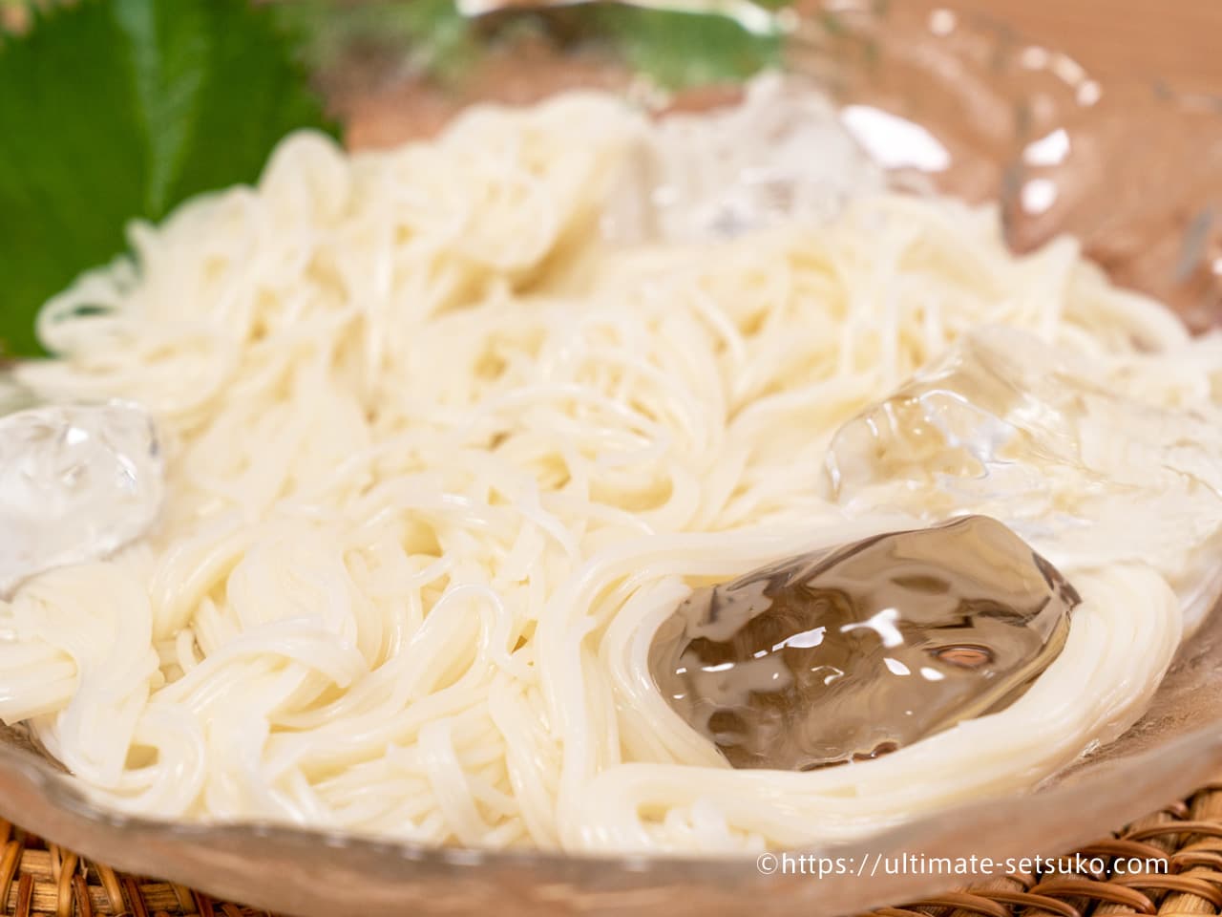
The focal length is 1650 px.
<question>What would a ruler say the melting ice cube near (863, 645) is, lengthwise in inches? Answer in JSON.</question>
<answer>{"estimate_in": 1.7}</answer>
